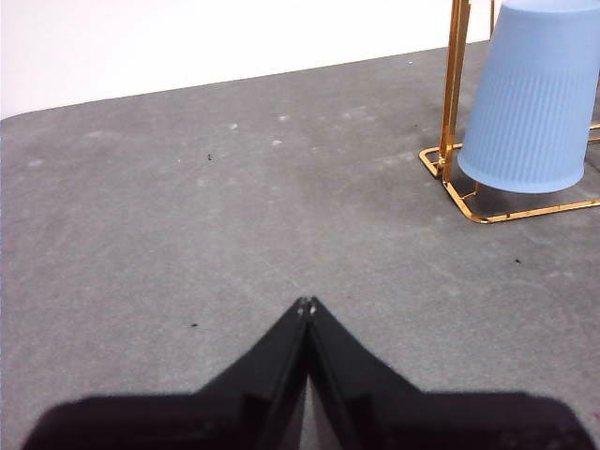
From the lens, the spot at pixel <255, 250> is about 32.9 centimetres away.
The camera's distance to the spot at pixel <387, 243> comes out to 32.0 centimetres.
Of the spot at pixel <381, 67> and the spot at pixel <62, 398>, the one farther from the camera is the spot at pixel <381, 67>.
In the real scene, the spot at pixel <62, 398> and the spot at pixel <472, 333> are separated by 23.7 centimetres, point to point.
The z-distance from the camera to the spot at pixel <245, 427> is 5.4 centimetres.
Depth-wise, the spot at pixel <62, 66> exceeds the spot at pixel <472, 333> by 40.6 centimetres.
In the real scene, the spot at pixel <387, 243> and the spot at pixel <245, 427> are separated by 27.5 centimetres, point to point.
